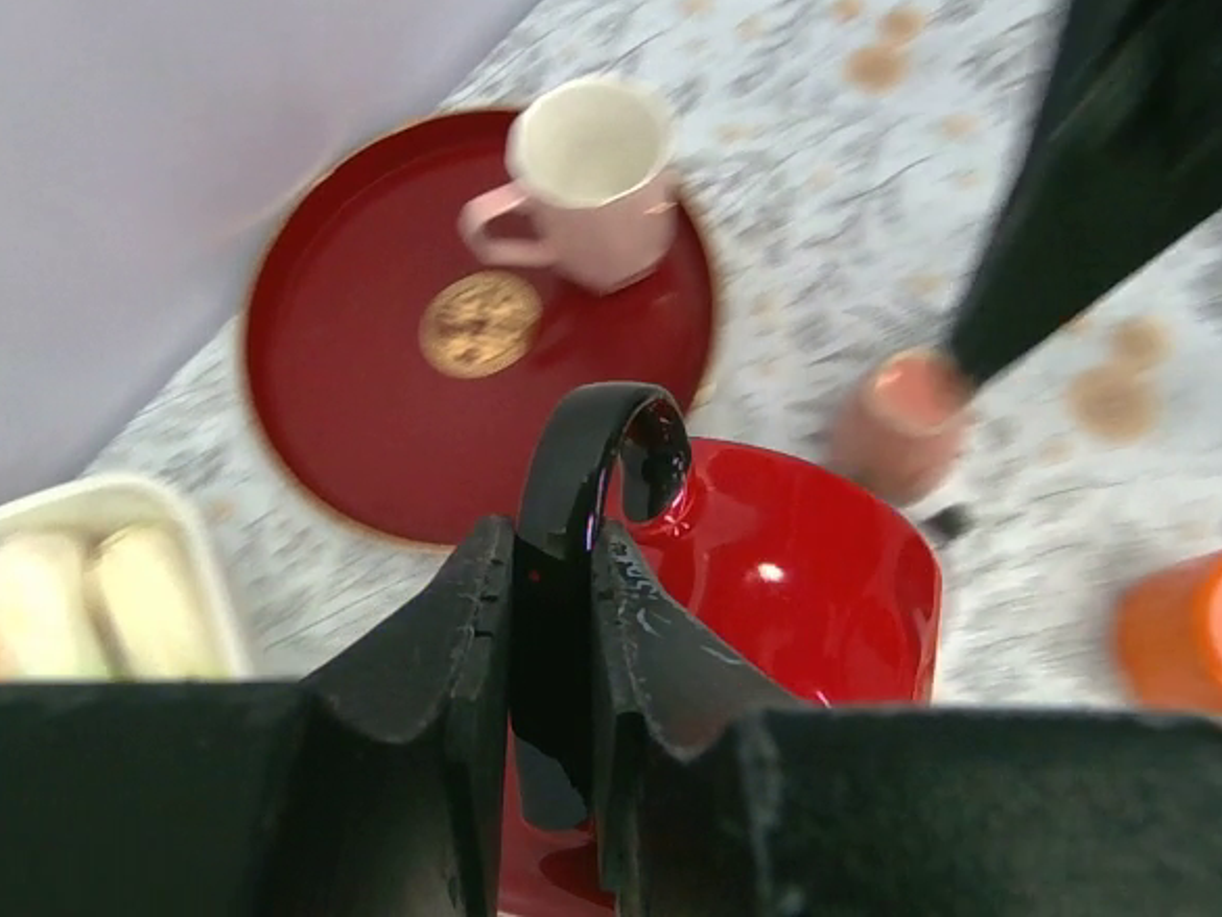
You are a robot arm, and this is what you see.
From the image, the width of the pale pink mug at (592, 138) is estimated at 0.09 m.
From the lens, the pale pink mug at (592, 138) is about 0.50 m away.
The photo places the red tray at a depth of 0.55 m.
